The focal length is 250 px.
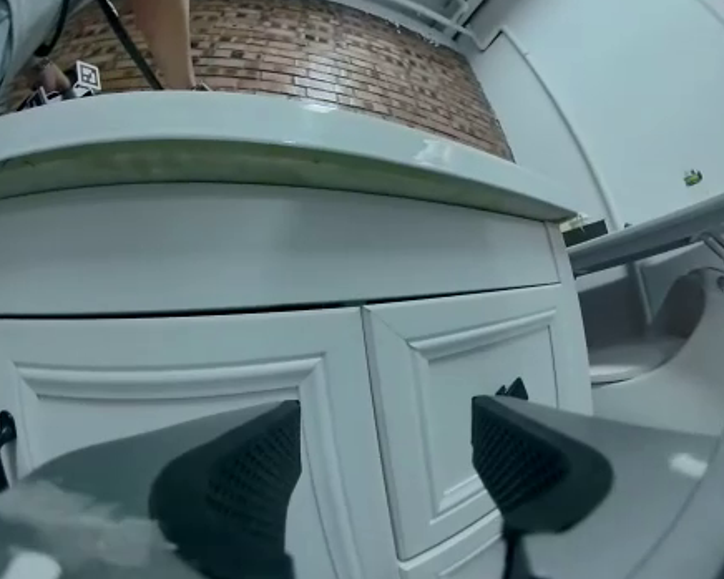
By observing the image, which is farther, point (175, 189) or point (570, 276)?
point (570, 276)

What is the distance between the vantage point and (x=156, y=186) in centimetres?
14.2

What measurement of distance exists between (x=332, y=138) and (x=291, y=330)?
0.431ft

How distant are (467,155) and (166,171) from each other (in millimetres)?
246

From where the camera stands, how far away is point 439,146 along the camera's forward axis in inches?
7.51

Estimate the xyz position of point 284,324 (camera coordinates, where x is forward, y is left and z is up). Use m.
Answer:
(0.160, 0.050, -0.023)

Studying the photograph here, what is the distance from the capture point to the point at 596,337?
771 millimetres

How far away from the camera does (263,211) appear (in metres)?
0.17

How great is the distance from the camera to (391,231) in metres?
0.20

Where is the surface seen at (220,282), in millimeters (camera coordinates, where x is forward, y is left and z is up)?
(151, 91, 3)

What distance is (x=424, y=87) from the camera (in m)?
1.00

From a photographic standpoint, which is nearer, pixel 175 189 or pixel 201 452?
pixel 201 452

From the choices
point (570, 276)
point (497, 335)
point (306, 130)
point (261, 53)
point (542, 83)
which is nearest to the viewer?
point (306, 130)

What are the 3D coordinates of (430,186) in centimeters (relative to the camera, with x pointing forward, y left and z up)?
(20.2, -6.0, 9.0)

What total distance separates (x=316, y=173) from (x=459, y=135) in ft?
3.90

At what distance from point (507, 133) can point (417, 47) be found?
75.5 cm

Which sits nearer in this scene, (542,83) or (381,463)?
(381,463)

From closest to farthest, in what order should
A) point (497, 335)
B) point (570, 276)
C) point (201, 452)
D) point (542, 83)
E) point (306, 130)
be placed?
point (201, 452)
point (306, 130)
point (497, 335)
point (570, 276)
point (542, 83)

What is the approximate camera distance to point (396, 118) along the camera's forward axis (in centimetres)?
88.6

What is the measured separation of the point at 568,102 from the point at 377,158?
1.49 metres

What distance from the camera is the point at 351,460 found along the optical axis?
6.17 inches

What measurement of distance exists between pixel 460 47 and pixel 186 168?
221.7 cm

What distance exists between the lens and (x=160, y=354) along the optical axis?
0.13 metres
